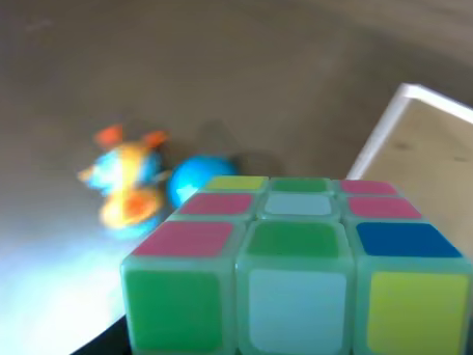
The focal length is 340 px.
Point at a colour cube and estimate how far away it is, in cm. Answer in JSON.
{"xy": [296, 266], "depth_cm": 5.5}
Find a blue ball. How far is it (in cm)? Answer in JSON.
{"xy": [201, 167], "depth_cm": 31.3}
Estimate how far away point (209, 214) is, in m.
0.08
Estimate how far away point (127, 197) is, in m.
0.34
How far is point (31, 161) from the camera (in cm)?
45.1
